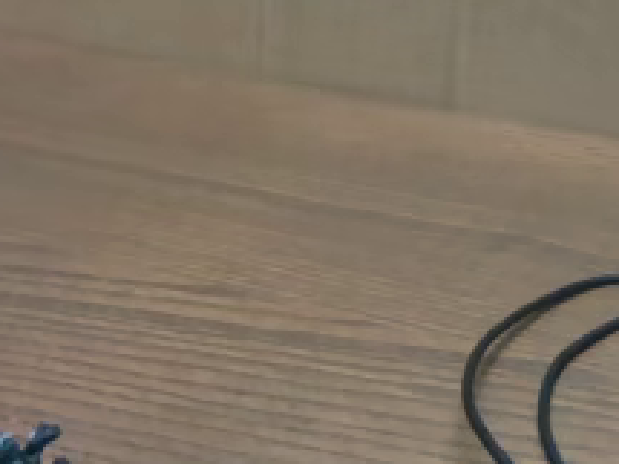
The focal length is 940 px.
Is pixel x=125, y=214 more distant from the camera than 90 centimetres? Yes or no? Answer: no
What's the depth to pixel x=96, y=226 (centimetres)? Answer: Maybe 52.4 centimetres.
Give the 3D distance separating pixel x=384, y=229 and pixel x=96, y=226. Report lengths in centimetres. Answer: Estimated: 15.1 centimetres.
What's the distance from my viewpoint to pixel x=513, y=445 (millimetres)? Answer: About 370 millimetres.
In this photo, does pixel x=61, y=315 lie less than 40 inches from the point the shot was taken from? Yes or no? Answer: yes
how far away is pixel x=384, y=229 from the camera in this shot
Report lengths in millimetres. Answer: The camera is 513 millimetres from pixel x=384, y=229.
